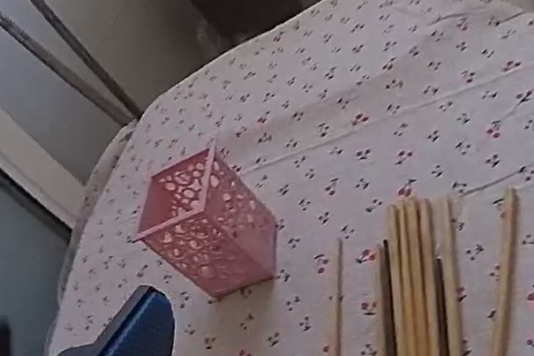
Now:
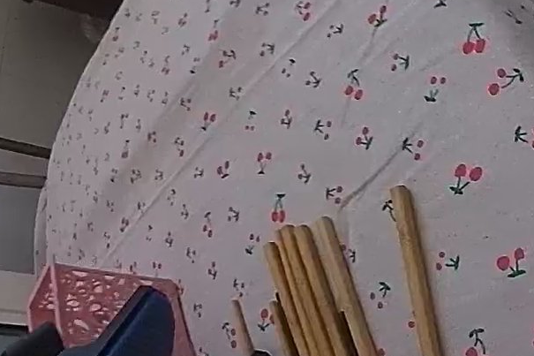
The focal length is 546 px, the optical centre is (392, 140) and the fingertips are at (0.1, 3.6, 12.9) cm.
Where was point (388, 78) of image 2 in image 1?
[521, 131]
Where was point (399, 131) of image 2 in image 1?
[520, 161]
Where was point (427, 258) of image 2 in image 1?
[517, 235]
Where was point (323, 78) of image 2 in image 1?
[472, 119]
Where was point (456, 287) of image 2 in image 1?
[533, 255]
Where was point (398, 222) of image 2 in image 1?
[503, 211]
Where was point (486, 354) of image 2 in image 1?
out of view
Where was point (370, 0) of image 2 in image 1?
[520, 85]
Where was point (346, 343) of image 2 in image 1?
[436, 278]
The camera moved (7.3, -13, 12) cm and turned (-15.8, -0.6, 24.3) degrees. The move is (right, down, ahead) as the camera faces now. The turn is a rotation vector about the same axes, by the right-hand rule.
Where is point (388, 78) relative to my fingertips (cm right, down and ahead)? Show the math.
Same point in image 1: (521, 131)
Lens distortion: small
Corrected for the turn = (521, 131) rotated by (15.8, 0.6, -24.3) degrees = (486, -78)
Shift in y = -78 − 78 = -156 px
Pixels from centre = -78 − 140 = -218 px
Depth = (focal length × move down − pixels from centre × move ahead) / shift = (546 × (-13) − (-218) × 12) / (-156) = (-7098 − (-2616)) / (-156) = -4482 / (-156) = 28.7 cm
Right of the camera = (x − centre x) × depth / focal length = (388 − 392) × 28.7 / 546 = -0.2 cm
Down from the camera = (y − centre y) × depth / focal length = (78 − 140) × 28.7 / 546 = -3.3 cm
Offset = (right, down, depth) − fingertips = (-0.2, -3.3, 28.7) − (0.1, 3.6, 12.9) = (-0.3, -6.9, 15.8) cm
Would closing now pinch that exact spot? no
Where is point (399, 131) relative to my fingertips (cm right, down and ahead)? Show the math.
Same point in image 1: (520, 161)
Lens distortion: small
Corrected for the turn = (520, 161) rotated by (15.8, 0.6, -24.3) degrees = (496, -47)
Shift in y = -47 − 131 = -178 px
Pixels from centre = -47 − 140 = -187 px
Depth = (focal length × move down − pixels from centre × move ahead) / shift = (546 × (-13) − (-187) × 12) / (-178) = (-7098 − (-2244)) / (-178) = -4854 / (-178) = 27.3 cm
Right of the camera = (x − centre x) × depth / focal length = (399 − 392) × 27.3 / 546 = 0.3 cm
Down from the camera = (y − centre y) × depth / focal length = (131 − 140) × 27.3 / 546 = -0.5 cm
Offset = (right, down, depth) − fingertips = (0.3, -0.5, 27.3) − (0.1, 3.6, 12.9) = (0.2, -4.1, 14.4) cm
Would closing now pinch that exact spot? no
